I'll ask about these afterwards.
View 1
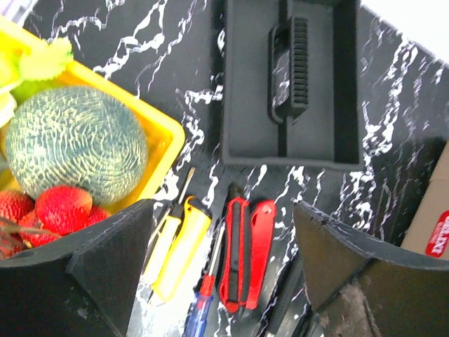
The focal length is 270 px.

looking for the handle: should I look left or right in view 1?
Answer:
left
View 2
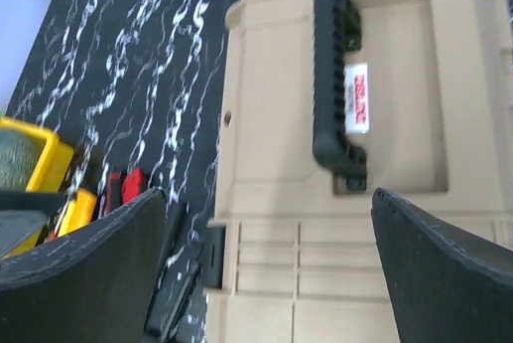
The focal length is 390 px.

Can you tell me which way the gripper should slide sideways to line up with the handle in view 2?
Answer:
right
